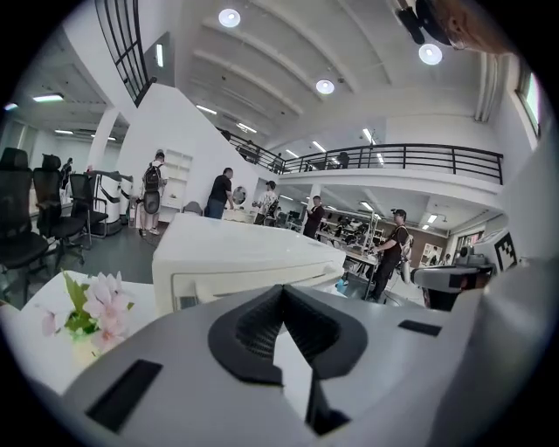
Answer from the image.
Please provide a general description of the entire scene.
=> The photo shows a wide fisheye view of a bright indoor workspace with white walls, ceiling lights and an upper level bordered by a black railing. A gripper with black fingers is in the foreground, facing a large white boxy object, with pink flowers and black office chairs to the left. Several people are standing in the background near work tables.
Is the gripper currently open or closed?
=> It appears closed.
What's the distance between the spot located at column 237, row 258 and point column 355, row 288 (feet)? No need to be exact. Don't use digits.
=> Ten feet.
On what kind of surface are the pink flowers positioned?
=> The pink flowers are on a white tabletop.
